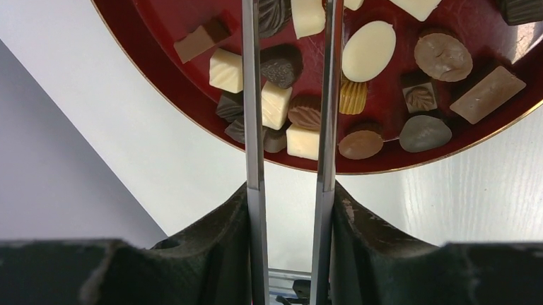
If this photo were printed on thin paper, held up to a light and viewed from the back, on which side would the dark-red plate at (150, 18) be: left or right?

Right.

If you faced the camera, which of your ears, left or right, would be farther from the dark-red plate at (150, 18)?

Left.

